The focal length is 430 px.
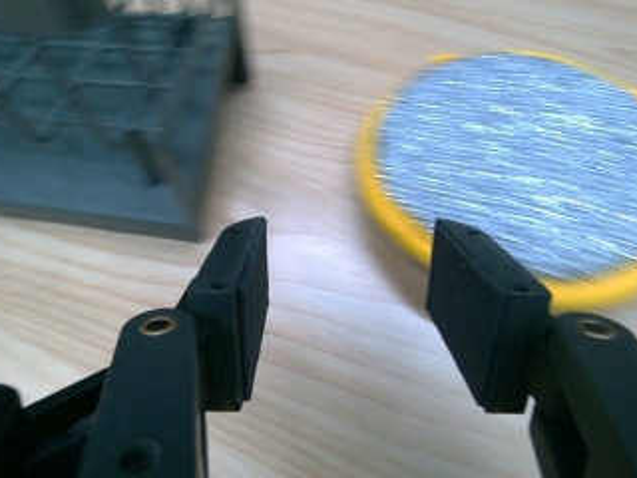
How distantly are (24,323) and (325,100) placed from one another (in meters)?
0.161

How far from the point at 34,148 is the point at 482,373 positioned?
193 millimetres

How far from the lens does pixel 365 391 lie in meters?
0.148

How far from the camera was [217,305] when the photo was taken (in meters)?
0.074

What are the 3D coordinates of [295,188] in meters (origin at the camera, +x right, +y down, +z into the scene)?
(-0.010, -0.022, 0.188)

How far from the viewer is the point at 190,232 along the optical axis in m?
0.172

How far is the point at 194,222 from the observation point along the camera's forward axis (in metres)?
0.170

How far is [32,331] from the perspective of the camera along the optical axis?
16.2 centimetres

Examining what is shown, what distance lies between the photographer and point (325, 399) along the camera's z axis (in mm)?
147

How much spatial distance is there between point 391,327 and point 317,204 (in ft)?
0.197

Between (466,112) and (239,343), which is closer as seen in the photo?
(239,343)

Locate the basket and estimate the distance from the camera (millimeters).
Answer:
(62, 110), 189 millimeters

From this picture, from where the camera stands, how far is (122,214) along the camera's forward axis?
0.170 metres

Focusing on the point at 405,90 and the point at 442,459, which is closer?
the point at 442,459

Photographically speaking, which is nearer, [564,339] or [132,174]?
[564,339]

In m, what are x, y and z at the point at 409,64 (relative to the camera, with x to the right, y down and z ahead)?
(0.047, -0.090, 0.222)

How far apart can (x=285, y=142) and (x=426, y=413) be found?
0.128m

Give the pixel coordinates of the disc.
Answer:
(530, 158)

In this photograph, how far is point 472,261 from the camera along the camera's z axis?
0.272ft
